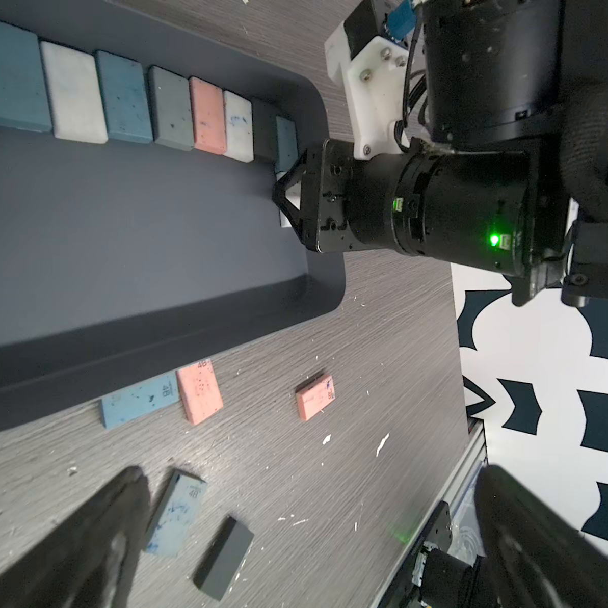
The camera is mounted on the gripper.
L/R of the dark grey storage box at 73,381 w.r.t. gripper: Left
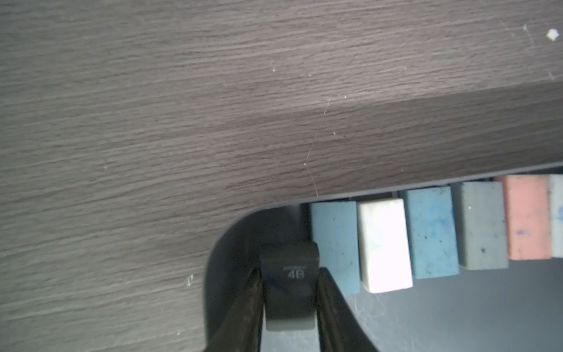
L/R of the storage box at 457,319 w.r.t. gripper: Right
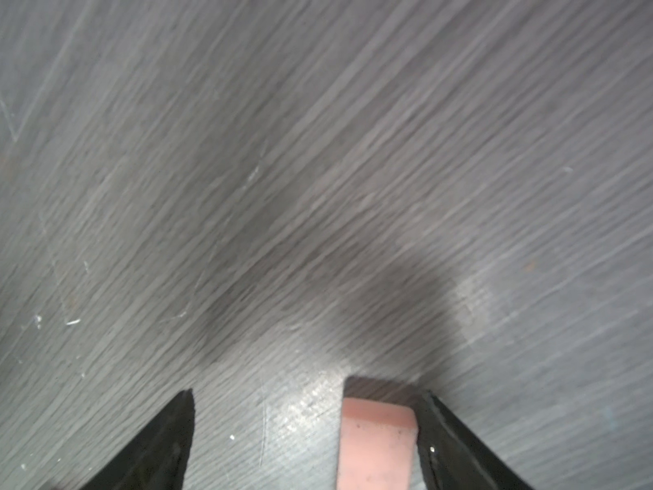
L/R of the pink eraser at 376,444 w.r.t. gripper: Right
